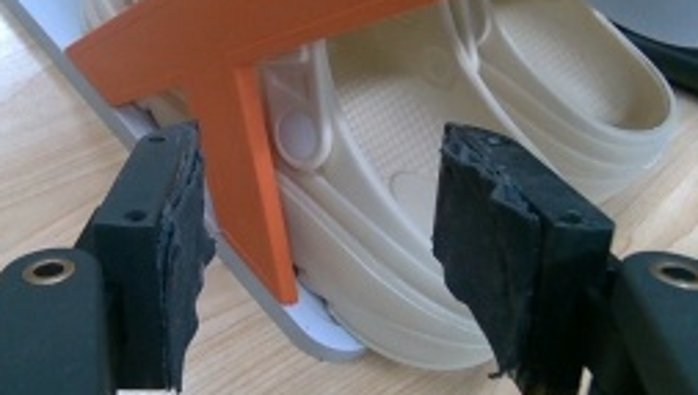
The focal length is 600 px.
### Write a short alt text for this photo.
A black two-jawed gripper reaches toward a pair of cream clogs beside an orange T-shaped part.

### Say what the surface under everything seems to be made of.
Light wood or wood-effect laminate

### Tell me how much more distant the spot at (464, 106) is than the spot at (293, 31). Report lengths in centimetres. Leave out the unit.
8.8

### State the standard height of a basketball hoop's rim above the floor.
10 feet (about 3.05 m)

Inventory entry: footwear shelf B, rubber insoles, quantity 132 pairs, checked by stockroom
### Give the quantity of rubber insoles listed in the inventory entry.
132 pairs

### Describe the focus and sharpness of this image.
The image is fairly soft and low in resolution, with little fine detail.

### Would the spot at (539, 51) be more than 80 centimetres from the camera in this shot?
Nope

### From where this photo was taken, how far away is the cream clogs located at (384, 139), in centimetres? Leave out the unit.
24.1

